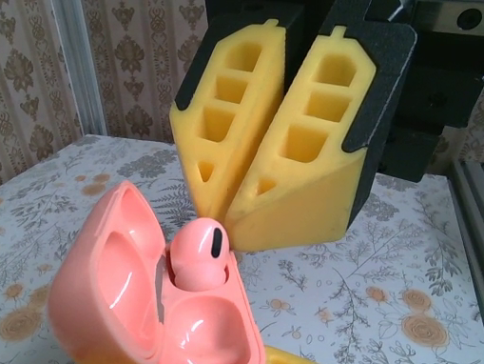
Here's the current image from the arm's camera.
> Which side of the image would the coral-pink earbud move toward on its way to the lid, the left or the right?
left
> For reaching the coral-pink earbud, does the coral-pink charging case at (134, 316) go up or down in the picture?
up
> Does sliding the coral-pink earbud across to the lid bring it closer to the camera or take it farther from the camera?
closer
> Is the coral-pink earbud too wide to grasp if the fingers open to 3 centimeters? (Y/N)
N
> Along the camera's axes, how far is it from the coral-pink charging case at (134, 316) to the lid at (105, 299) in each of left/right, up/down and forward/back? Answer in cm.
left 0.2, up 0.5, back 1.1
